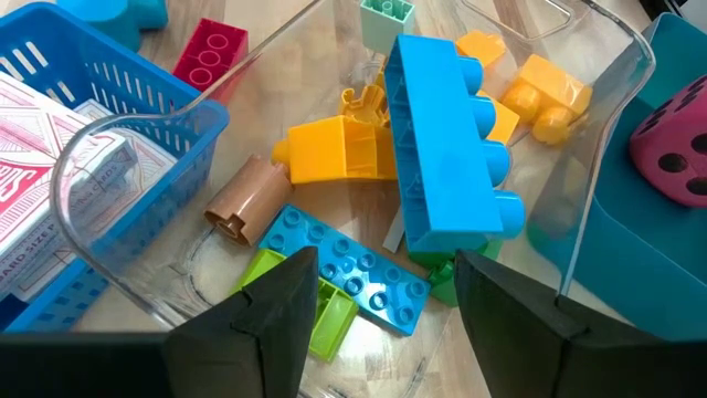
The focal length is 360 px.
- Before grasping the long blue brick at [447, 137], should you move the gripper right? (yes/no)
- Yes
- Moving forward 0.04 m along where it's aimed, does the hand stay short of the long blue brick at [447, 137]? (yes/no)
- Yes
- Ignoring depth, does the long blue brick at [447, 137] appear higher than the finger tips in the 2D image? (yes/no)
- Yes.
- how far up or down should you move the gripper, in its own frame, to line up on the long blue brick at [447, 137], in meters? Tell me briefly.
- Moving 0.021 m up aligns it.
